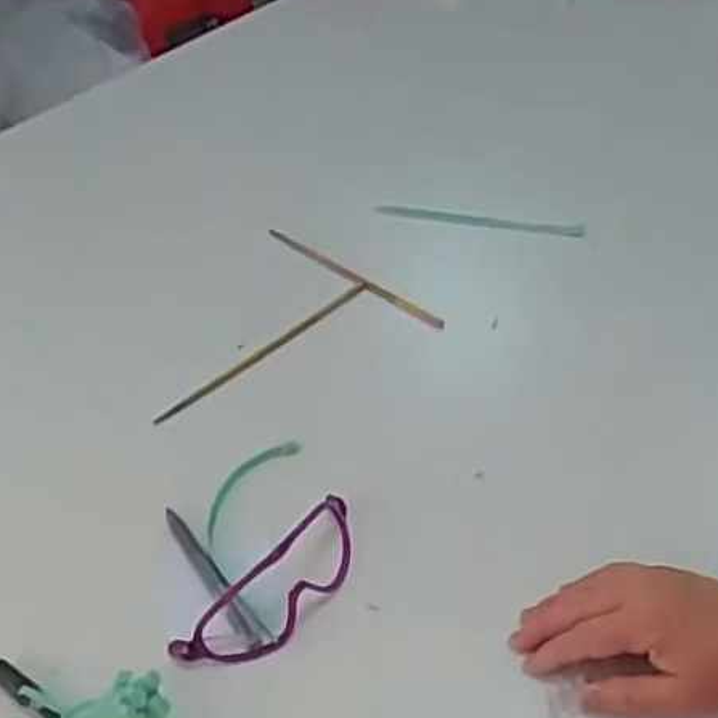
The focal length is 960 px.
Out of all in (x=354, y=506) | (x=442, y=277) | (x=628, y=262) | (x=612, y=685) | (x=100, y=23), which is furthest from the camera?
(x=100, y=23)

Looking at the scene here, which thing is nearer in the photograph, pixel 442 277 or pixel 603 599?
pixel 603 599

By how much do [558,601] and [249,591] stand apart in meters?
0.199

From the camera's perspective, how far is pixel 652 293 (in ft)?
3.863

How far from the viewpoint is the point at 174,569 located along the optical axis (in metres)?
0.692

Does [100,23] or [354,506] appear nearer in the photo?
[354,506]

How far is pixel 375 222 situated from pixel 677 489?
598 millimetres

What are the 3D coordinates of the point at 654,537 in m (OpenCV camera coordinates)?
(0.400, 0.242, 1.284)

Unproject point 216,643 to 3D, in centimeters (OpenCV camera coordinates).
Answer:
(-9.4, 18.8, 63.6)

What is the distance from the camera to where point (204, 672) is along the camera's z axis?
616 millimetres

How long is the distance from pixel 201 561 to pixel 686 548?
0.839m

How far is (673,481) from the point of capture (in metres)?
1.267

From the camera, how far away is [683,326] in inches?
46.93

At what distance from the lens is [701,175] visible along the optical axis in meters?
1.226

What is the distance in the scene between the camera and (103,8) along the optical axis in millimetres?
2219

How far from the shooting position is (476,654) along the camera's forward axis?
2.024 feet

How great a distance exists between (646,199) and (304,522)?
2.670 ft

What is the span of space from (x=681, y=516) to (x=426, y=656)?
2.526 ft

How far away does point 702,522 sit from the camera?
129.3 cm

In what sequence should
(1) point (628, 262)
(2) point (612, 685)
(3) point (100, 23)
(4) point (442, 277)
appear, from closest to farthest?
(2) point (612, 685), (4) point (442, 277), (1) point (628, 262), (3) point (100, 23)

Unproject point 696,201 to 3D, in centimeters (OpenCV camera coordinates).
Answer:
(44.0, -20.5, 124.4)

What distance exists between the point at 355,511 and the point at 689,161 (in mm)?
807

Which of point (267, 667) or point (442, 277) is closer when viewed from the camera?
point (267, 667)
